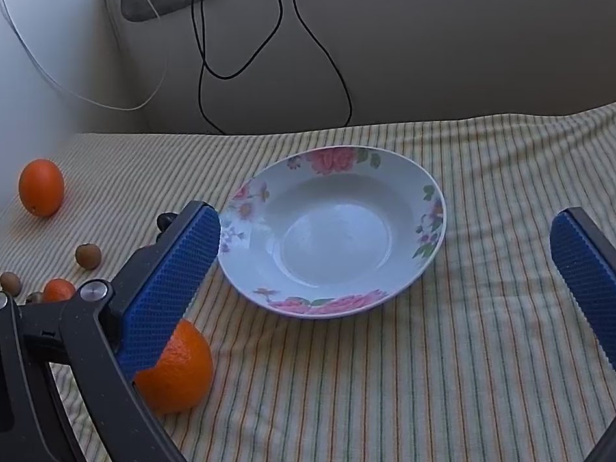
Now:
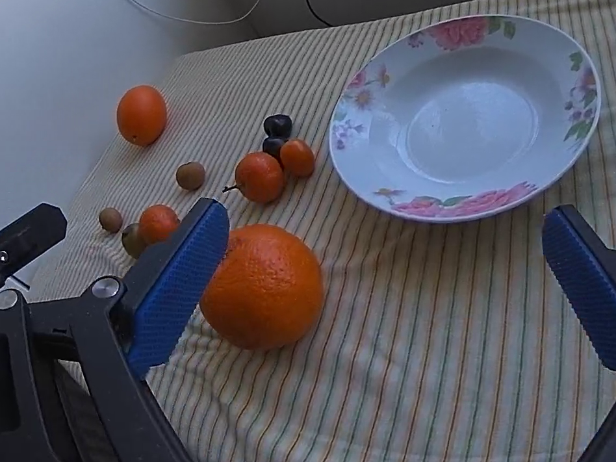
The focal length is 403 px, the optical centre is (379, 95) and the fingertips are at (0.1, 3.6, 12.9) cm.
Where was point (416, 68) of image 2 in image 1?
[293, 188]
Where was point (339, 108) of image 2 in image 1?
[224, 216]
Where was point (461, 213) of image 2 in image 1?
[326, 312]
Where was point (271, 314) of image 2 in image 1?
[171, 383]
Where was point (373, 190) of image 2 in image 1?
[253, 288]
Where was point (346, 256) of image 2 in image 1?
[230, 341]
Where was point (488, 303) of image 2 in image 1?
[350, 383]
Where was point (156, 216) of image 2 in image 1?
[59, 289]
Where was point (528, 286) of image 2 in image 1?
[383, 369]
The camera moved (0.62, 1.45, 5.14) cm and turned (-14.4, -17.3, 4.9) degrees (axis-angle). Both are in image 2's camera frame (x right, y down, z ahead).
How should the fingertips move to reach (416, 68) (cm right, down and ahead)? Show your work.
Match in image 1: (293, 188)
Lens distortion: too large to triangulate
Depth ≈ 30.4 cm
Right of the camera = (x − centre x) × depth / focal length = (416 − 379) × 30.4 / 403 = 2.8 cm
Down from the camera = (y − centre y) × depth / focal length = (68 − 95) × 30.4 / 403 = -2.0 cm
Offset = (right, down, depth) − fingertips = (2.8, -2.0, 30.4) − (0.1, 3.6, 12.9) = (2.7, -5.6, 17.5) cm
Is that point where the fingertips would close? no
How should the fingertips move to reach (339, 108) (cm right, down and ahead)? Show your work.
Match in image 1: (224, 216)
Lens distortion: too large to triangulate
Depth ≈ 27.9 cm
Right of the camera = (x − centre x) × depth / focal length = (339 − 379) × 27.9 / 403 = -2.8 cm
Down from the camera = (y − centre y) × depth / focal length = (108 − 95) × 27.9 / 403 = 0.9 cm
Offset = (right, down, depth) − fingertips = (-2.8, 0.9, 27.9) − (0.1, 3.6, 12.9) = (-2.9, -2.7, 15.0) cm
Is that point where the fingertips would close? no
